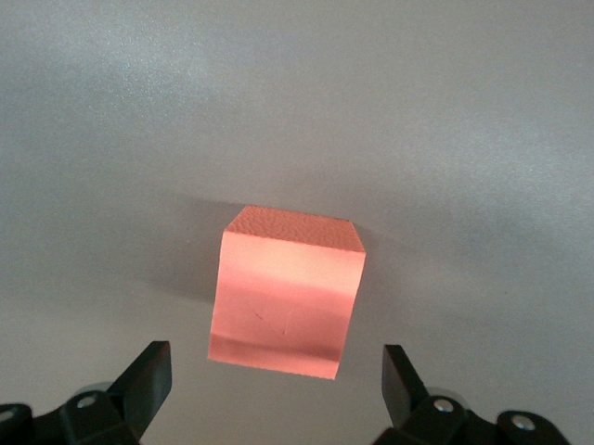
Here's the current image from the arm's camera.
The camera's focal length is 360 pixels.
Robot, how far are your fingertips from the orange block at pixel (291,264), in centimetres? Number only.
4.9

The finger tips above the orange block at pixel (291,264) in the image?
no

